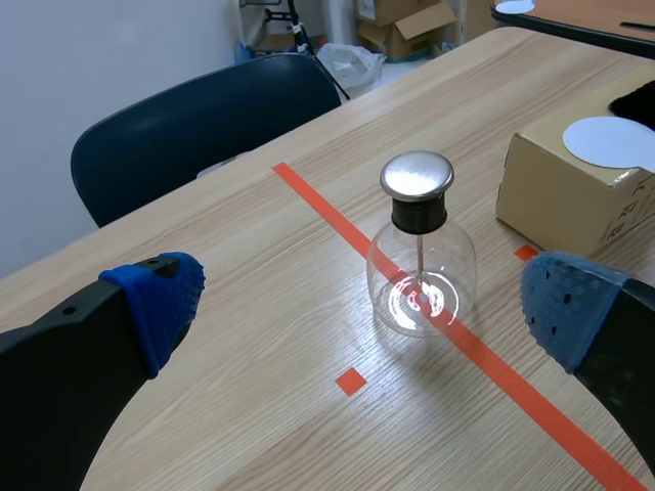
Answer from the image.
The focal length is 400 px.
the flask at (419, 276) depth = 31 centimeters
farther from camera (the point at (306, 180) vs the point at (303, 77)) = the point at (303, 77)
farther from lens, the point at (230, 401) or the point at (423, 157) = the point at (230, 401)
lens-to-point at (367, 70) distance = 198 centimeters
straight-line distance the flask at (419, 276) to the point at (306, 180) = 26 centimeters
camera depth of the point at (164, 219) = 52 centimeters
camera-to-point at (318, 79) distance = 64 centimeters
